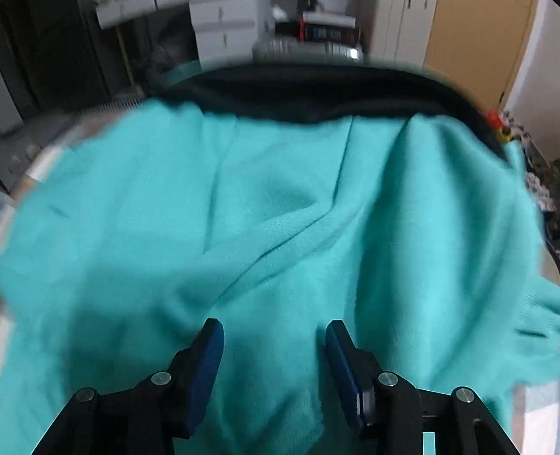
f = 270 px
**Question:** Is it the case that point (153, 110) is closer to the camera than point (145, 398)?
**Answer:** Nope.

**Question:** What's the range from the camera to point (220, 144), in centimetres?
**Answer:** 15.6 centimetres.

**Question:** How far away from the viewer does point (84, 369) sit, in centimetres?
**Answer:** 8.7 centimetres.

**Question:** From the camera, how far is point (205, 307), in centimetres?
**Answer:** 10.7 centimetres.

